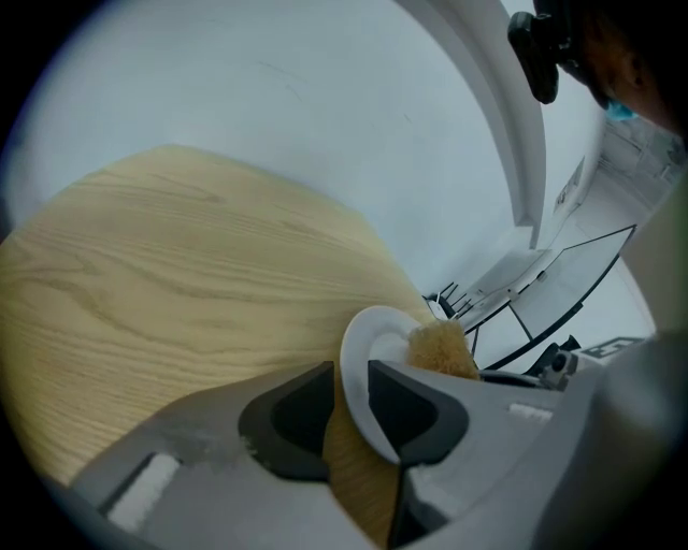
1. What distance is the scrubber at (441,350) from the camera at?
About 0.117 metres.
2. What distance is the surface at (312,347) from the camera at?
About 0.117 metres.
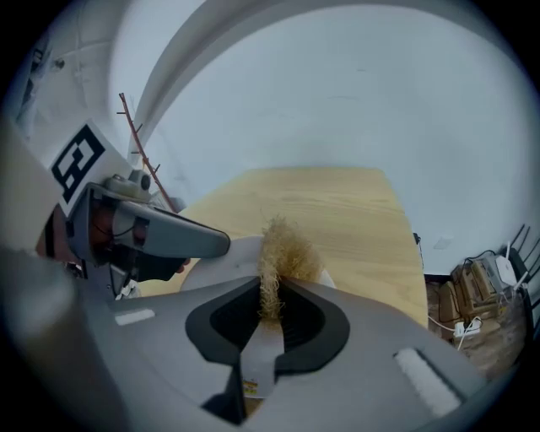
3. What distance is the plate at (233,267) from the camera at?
About 0.117 metres.
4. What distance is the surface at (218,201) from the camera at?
About 0.388 metres.
